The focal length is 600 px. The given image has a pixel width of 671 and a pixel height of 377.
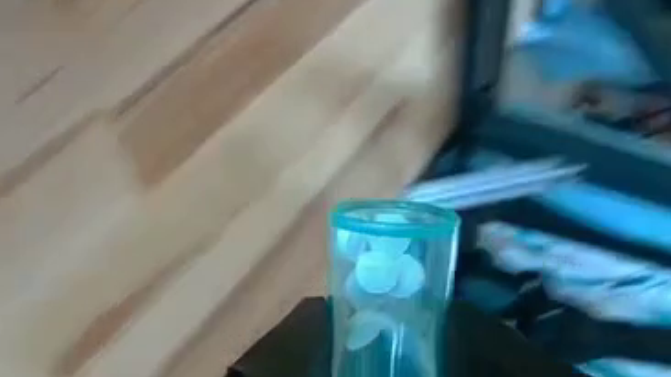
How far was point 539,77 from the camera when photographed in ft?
1.665

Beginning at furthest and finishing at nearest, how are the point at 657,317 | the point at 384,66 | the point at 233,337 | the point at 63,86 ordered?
the point at 657,317
the point at 384,66
the point at 233,337
the point at 63,86

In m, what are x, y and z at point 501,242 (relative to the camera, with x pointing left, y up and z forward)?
(-0.189, -0.062, 0.673)

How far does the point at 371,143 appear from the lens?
15.00 inches

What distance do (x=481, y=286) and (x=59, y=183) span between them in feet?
1.826

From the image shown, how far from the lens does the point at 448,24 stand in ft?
1.402

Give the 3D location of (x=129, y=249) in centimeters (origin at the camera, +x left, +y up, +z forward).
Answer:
(7.7, -2.3, 22.3)

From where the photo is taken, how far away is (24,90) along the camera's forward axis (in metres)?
0.168

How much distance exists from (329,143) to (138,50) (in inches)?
5.85

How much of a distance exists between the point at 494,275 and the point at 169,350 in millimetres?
481

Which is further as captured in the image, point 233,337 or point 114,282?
point 233,337

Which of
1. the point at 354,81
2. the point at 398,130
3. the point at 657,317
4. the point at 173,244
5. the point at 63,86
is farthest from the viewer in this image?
the point at 657,317

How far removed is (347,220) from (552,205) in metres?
0.530

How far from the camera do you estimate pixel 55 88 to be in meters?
0.177

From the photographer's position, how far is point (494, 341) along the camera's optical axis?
0.084 meters

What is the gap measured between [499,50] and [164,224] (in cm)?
33.4

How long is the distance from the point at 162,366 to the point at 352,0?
7.86 inches

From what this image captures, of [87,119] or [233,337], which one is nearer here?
[87,119]

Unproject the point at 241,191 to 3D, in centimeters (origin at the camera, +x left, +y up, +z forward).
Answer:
(4.3, -0.2, 27.4)

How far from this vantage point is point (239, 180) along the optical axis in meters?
0.270

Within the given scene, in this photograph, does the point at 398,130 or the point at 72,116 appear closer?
the point at 72,116

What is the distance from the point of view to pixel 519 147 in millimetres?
495

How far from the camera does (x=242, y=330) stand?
0.316 m
